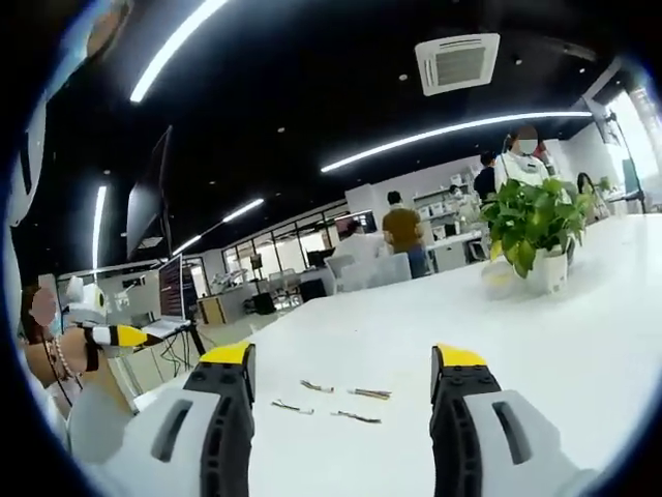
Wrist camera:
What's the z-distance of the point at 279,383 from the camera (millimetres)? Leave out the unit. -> 417
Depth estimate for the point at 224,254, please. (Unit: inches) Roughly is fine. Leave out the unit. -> 222
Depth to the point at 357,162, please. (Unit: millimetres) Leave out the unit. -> 4323
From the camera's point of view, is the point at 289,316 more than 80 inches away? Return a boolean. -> false
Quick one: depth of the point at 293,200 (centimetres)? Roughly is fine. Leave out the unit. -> 549
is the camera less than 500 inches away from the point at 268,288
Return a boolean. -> true
